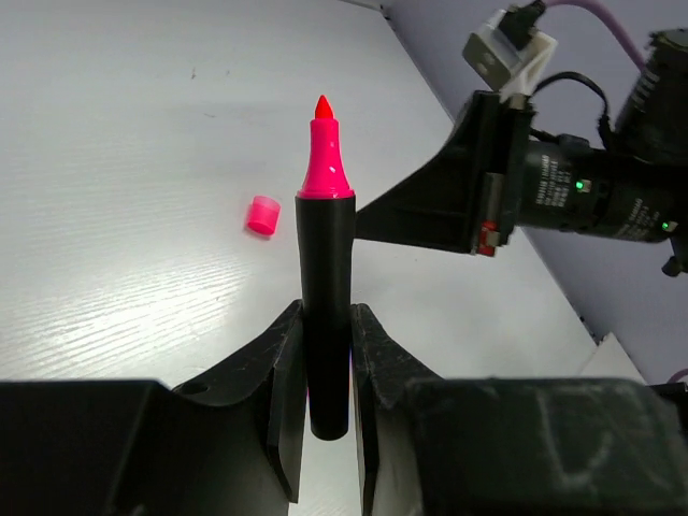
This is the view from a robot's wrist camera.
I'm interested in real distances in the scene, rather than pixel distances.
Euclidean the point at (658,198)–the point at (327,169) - 23.4cm
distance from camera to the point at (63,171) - 30.9cm
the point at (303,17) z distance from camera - 60.9cm
